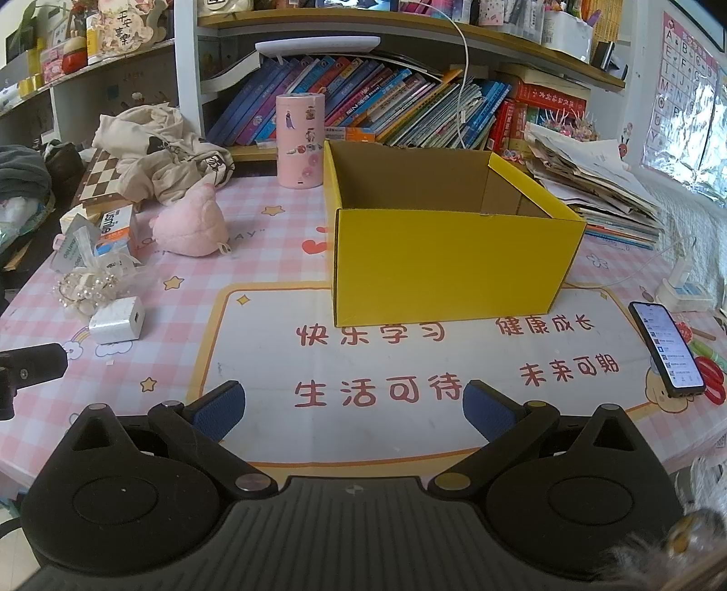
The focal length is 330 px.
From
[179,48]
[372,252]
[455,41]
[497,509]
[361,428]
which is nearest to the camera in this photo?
[497,509]

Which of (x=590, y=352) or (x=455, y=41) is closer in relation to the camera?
(x=590, y=352)

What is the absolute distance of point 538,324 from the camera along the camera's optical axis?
0.333 meters

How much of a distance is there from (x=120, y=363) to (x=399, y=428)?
25.9 cm

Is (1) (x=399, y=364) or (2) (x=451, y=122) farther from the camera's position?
(2) (x=451, y=122)

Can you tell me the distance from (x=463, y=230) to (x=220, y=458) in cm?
24.7

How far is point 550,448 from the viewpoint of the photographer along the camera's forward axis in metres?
0.075

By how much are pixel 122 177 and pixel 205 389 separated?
411 millimetres

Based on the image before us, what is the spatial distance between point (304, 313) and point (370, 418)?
12.8 centimetres

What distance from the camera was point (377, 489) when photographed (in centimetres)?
5.5

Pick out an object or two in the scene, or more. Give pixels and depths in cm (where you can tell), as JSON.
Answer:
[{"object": "white mat", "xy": [409, 364], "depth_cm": 28.9}, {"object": "yellow box", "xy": [450, 268], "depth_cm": 28.5}, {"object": "phone", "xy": [665, 350]}]

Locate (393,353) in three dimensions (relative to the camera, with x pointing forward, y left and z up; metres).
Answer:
(0.299, -0.038, -0.045)

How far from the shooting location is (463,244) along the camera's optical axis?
0.883ft

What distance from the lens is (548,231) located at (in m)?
0.268

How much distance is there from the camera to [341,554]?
0.040 m

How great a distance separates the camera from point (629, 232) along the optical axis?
1.642ft

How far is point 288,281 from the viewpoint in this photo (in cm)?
37.0

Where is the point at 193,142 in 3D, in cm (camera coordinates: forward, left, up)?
(53.6, 29.5, 29.9)
